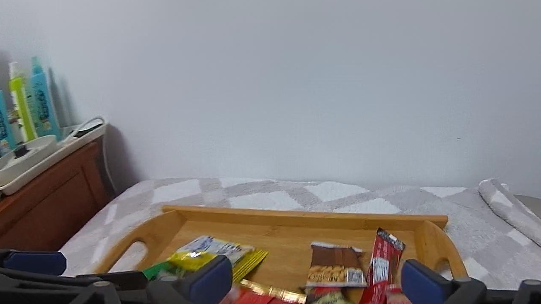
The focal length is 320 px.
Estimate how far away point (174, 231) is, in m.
0.387
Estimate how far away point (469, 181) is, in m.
0.533
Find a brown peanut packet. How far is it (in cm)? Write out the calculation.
Position in the image: (336, 267)
Edges: (310, 264), (360, 265)
Span in the image = √((360 − 310)² + (265 − 264)²) = 50 px
True span ≈ 4.8 cm
Distance from the camera = focal length × true span / span in the image = 320 × 4.8 / 50 = 30.7 cm
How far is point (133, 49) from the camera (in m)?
0.504
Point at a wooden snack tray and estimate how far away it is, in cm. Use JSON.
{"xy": [284, 235], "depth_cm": 37.7}
